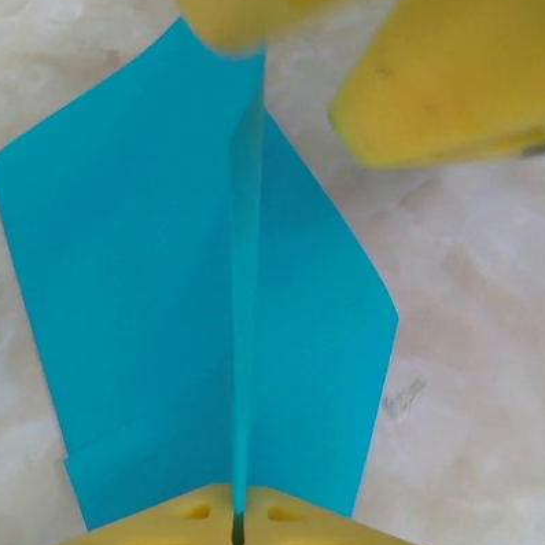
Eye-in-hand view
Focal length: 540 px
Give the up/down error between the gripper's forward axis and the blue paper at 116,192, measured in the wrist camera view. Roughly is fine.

up 3 cm

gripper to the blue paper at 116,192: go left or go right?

left

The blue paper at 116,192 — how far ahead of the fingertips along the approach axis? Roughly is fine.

9 cm

